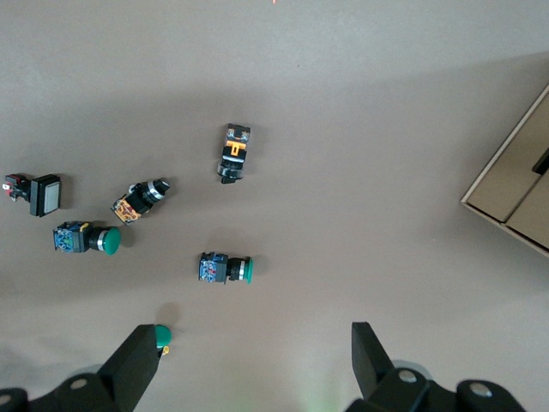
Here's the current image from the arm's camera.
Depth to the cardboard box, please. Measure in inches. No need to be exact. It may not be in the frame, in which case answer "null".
17 in

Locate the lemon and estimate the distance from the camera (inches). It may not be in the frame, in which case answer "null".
null

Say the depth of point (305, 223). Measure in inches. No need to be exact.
20 in

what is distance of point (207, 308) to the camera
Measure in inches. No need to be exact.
21 in

